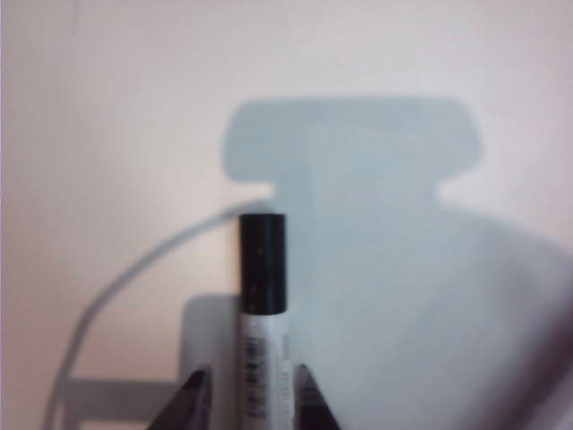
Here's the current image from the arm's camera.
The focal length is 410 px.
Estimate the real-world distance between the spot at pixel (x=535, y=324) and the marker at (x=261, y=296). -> Around 8.8 centimeters, point to point.
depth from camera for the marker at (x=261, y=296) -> Roughly 12.4 centimeters from the viewpoint.
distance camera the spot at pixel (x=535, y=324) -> 13.1 centimeters, roughly.
